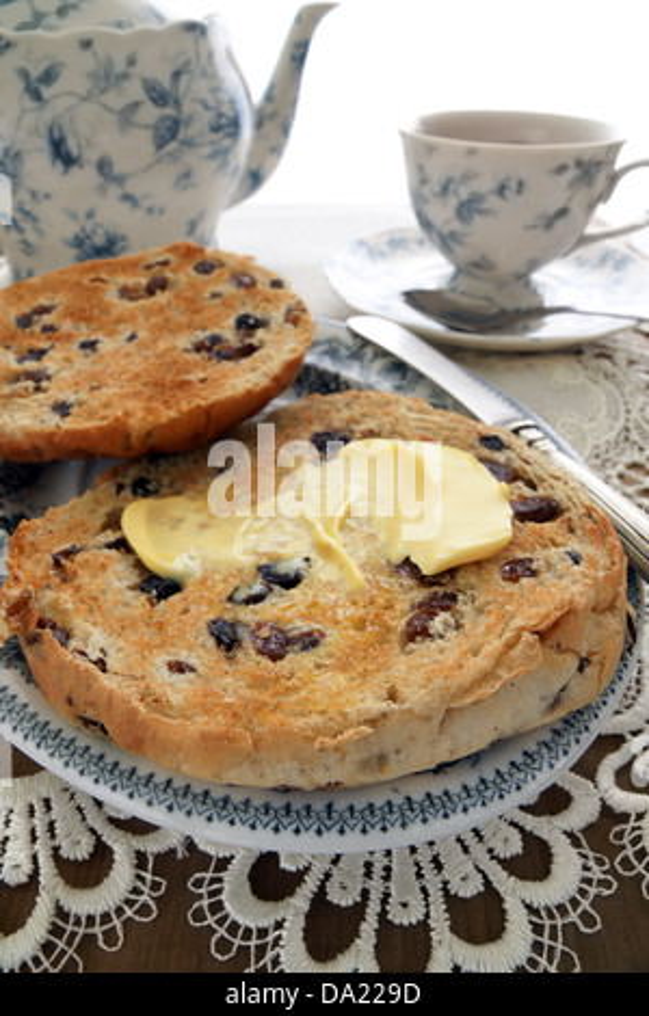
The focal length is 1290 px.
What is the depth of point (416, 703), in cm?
17.8
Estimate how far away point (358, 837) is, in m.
0.169
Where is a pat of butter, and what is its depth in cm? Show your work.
Location: (325, 513)
Opposite edges: (130, 539), (507, 496)
Size in the image = sqrt((507 - 130)^2 + (539 - 496)^2) = 379 px
Actual size ≈ 6.2 cm
Depth = focal length * actual size / size in the image = 1290 * 6.2 / 379 = 21.1 cm
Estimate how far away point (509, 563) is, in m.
0.203
